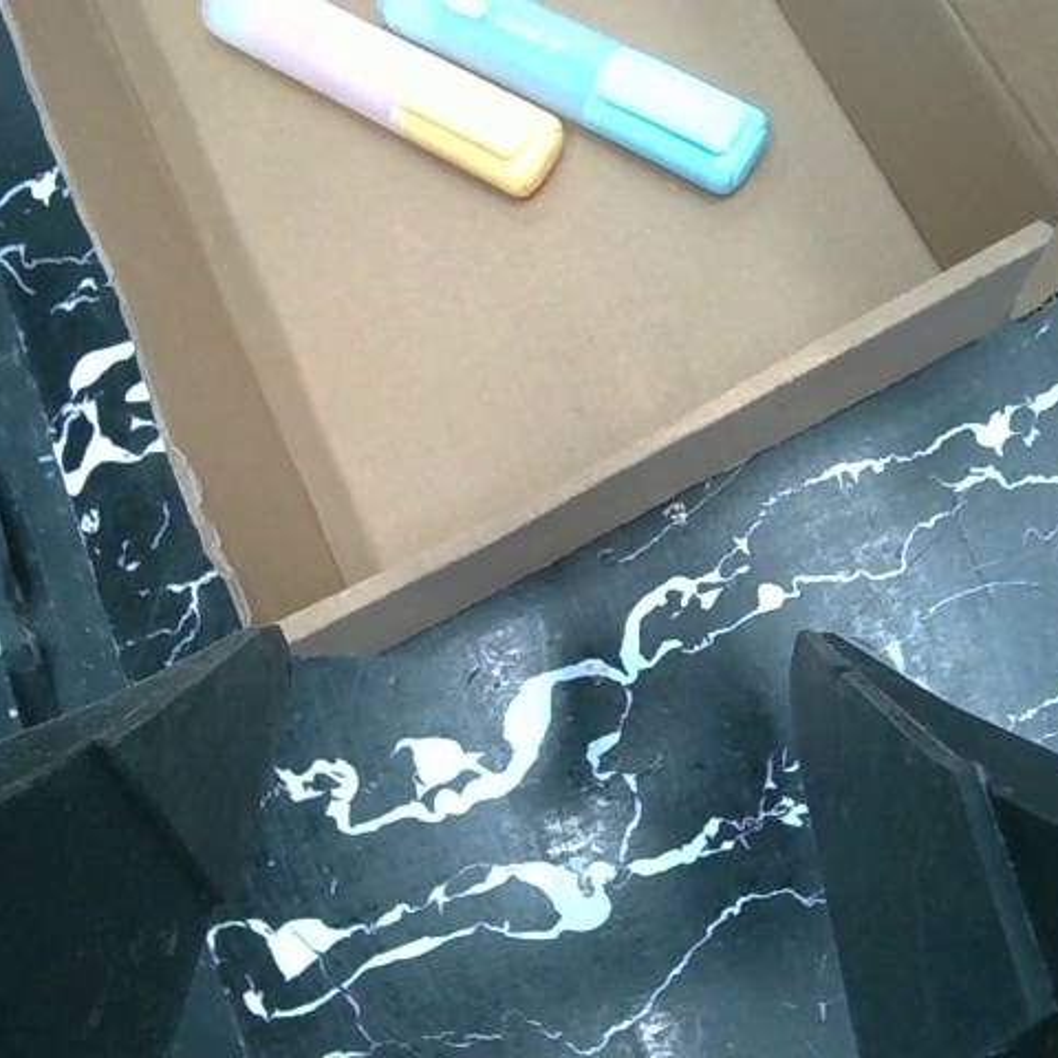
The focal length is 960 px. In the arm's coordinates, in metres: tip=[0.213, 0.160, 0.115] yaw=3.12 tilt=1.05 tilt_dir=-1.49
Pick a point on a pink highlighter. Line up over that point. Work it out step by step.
Pink highlighter: pixel (472, 122)
Going straight down, the gripper lands at: (614, 670)
Offset right in the image: about -0.033 m
Offset up in the image: about 0.145 m
Image right, in the arm's axes = (cos(yaw), sin(yaw)) = (cos(3.12), sin(3.12)) = (-1.000, 0.022)
Image up, in the arm's axes = (-sin(yaw), cos(yaw)) = (-0.022, -1.000)
Move = offset right * image right + offset up * image up = -0.033 * (-1.000, 0.022) + 0.145 * (-0.022, -1.000) = (0.030, -0.146) m
Goal = tip + move = (0.213, 0.160) + (0.030, -0.146) = (0.243, 0.014) m
Length of the move = sqrt(0.030^2 + (-0.146)^2) = 0.149 m
Already lined up (within 0.02 m)? 0.149 >= 0.02, so no
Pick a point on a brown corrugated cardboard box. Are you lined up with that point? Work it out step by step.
Brown corrugated cardboard box: pixel (459, 364)
Going straight down, the gripper lands at: (614, 670)
Offset right in the image: about -0.041 m
Offset up in the image: about 0.083 m
Image right, in the arm's axes = (cos(yaw), sin(yaw)) = (cos(3.12), sin(3.12)) = (-1.000, 0.022)
Image up, in the arm's axes = (-sin(yaw), cos(yaw)) = (-0.022, -1.000)
Move = offset right * image right + offset up * image up = -0.041 * (-1.000, 0.022) + 0.083 * (-0.022, -1.000) = (0.039, -0.084) m
Goal = tip + move = (0.213, 0.160) + (0.039, -0.084) = (0.252, 0.076) m
Length of the move = sqrt(0.039^2 + (-0.084)^2) = 0.093 m
Lined up (within 0.02 m)? 0.093 >= 0.02, so no
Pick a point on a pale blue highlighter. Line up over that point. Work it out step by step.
Pale blue highlighter: pixel (666, 115)
Going straight down, the gripper lands at: (614, 670)
Offset right in the image: about 0.019 m
Offset up in the image: about 0.139 m
Image right, in the arm's axes = (cos(yaw), sin(yaw)) = (cos(3.12), sin(3.12)) = (-1.000, 0.022)
Image up, in the arm's axes = (-sin(yaw), cos(yaw)) = (-0.022, -1.000)
Move = offset right * image right + offset up * image up = 0.019 * (-1.000, 0.022) + 0.139 * (-0.022, -1.000) = (-0.022, -0.139) m
Goal = tip + move = (0.213, 0.160) + (-0.022, -0.139) = (0.191, 0.021) m
Length of the move = sqrt((-0.022)^2 + (-0.139)^2) = 0.141 m
Already lined up (within 0.02 m)? 0.141 >= 0.02, so no
